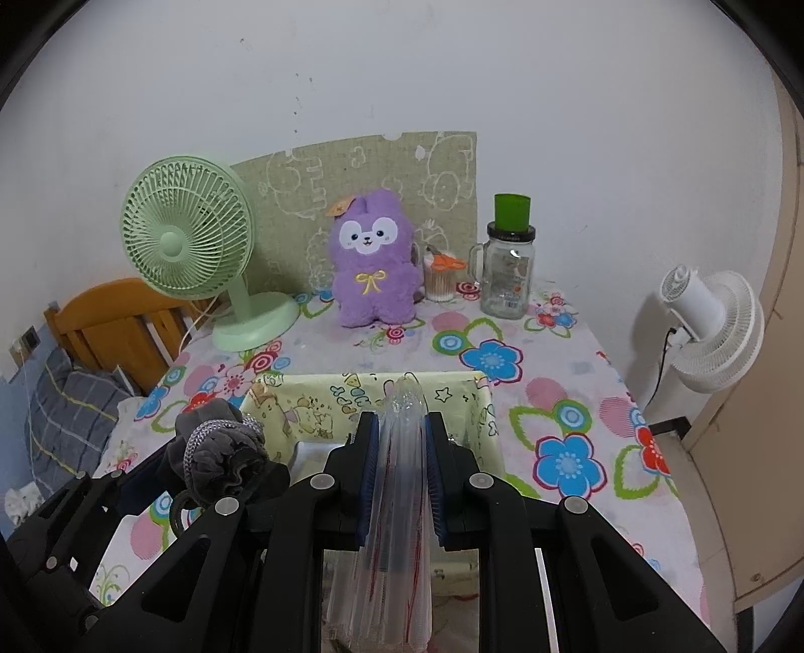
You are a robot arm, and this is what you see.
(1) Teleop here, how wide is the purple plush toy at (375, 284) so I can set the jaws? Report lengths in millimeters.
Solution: 122 mm or so.
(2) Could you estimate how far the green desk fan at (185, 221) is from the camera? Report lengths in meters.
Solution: About 0.292 m from the camera.
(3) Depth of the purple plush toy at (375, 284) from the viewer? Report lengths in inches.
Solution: Estimated at 17.6 in.
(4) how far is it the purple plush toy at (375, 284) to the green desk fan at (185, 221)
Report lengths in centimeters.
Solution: It's about 28.3 cm.
